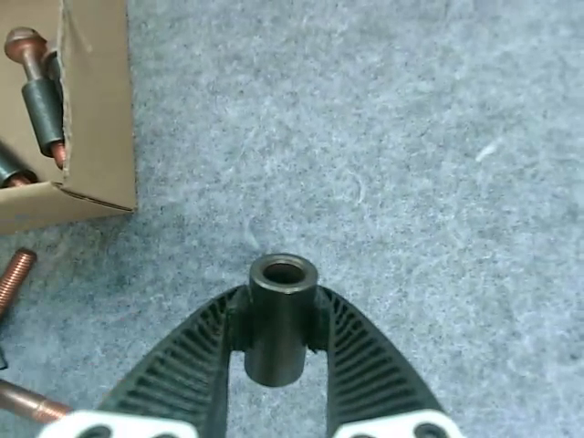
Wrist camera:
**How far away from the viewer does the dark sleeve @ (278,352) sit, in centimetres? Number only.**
11.3

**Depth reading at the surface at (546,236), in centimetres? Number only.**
16.3

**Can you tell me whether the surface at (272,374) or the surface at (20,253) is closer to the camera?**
surface at (272,374)

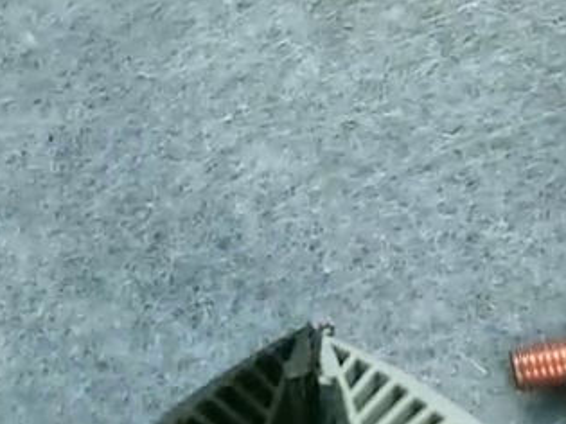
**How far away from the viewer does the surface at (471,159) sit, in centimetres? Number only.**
17.2

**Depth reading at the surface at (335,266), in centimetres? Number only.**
17.4

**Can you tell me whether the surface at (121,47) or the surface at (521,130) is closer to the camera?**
surface at (521,130)

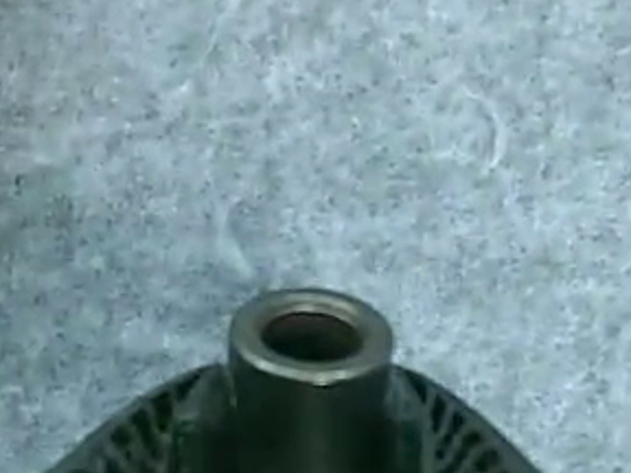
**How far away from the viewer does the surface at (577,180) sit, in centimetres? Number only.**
17.3

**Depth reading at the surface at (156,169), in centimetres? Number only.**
19.0

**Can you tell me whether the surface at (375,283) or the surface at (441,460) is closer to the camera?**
surface at (441,460)

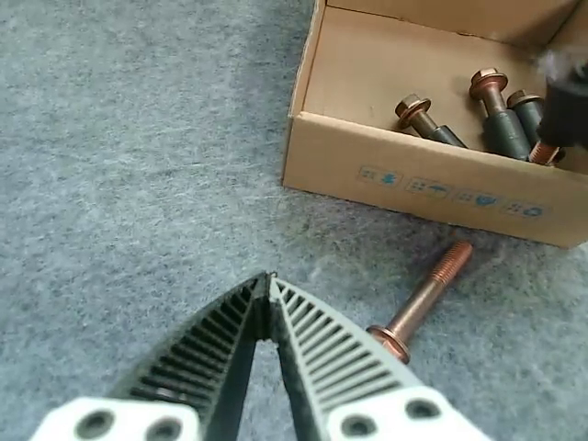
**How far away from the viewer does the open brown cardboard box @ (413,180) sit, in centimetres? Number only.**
17.9

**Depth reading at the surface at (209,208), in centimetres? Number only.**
19.6

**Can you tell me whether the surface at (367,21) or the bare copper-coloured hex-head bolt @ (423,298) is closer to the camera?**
bare copper-coloured hex-head bolt @ (423,298)

